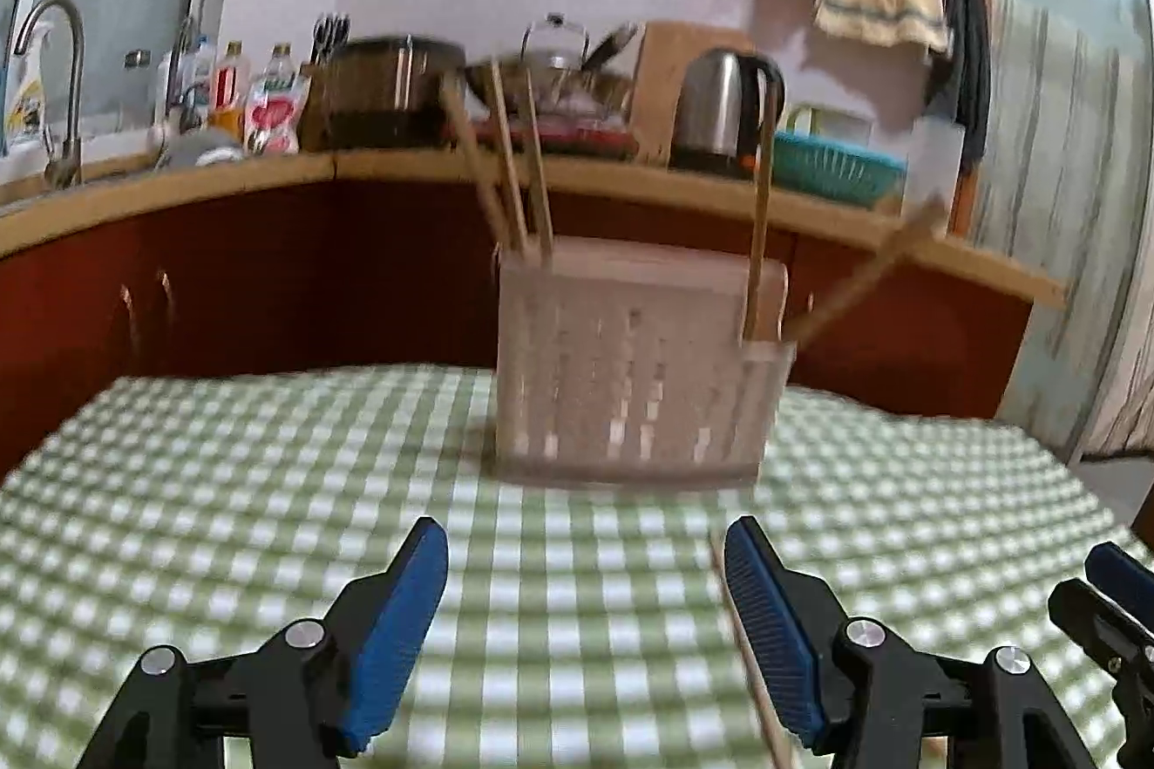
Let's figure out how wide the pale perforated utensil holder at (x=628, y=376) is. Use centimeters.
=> Roughly 17.8 centimeters.
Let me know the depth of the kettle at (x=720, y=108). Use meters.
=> Approximately 0.764 meters.
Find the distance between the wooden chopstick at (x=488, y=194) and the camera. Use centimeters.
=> About 25.6 centimeters from the camera.
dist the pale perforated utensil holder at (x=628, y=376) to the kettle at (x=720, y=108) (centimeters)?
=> Looks like 67.0 centimeters.
